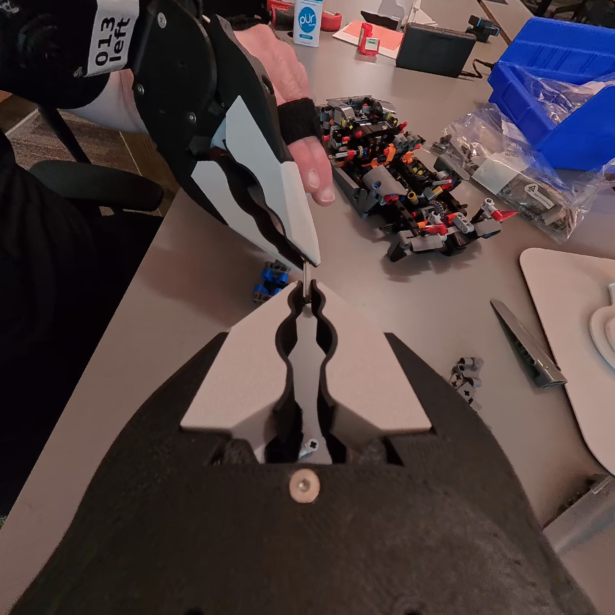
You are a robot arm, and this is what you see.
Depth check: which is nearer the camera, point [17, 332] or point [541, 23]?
Point [17, 332]
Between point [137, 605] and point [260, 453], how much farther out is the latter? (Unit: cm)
3.6 centimeters
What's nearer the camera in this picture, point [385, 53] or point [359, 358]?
Point [359, 358]
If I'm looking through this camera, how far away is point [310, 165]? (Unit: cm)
16.5 centimeters
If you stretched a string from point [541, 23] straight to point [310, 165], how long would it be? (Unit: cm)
53.6 centimeters
